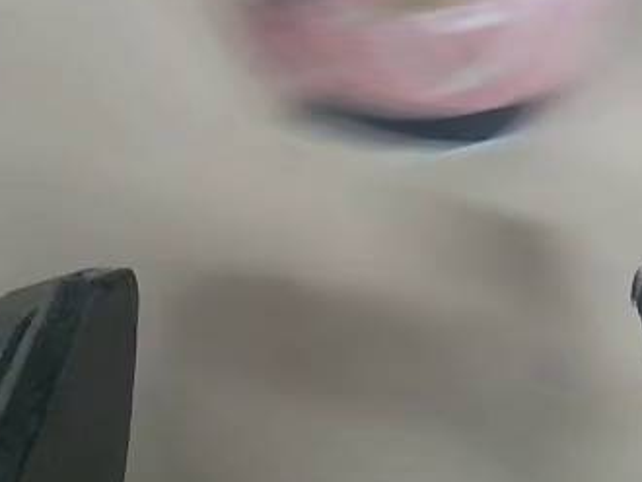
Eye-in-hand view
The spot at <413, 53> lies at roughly 12.0 centimeters from the camera.
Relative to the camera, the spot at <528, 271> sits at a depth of 11.7 centimeters.
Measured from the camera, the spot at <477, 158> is 12.4 centimeters away.
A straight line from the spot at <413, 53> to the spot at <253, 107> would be 2.7 centimeters long.
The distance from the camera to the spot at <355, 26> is 12.0 centimeters.
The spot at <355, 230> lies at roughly 11.9 centimeters from the camera.
